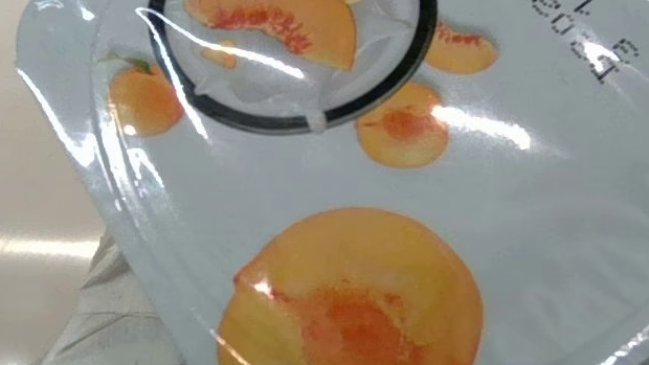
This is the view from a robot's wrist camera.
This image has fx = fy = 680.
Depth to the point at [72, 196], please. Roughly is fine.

~269 mm

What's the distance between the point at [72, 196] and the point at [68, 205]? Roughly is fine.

~4 mm

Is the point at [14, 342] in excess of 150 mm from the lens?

yes

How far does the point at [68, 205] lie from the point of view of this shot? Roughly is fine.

~268 mm

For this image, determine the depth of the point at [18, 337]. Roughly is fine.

~248 mm

